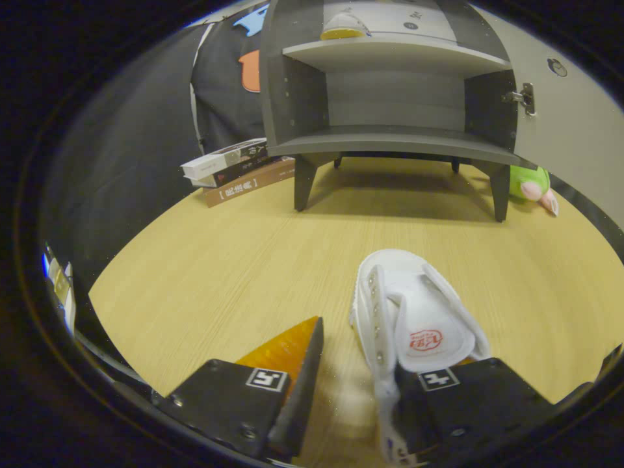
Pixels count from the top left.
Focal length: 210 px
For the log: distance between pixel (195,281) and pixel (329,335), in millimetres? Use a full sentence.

The real-world distance between pixel (195,281) and pixel (329,335) is approximately 204 millimetres.

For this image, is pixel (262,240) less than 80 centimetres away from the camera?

yes

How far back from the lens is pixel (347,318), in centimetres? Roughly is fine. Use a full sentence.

From the viewpoint of this photo, pixel (347,318) is 18 centimetres away.

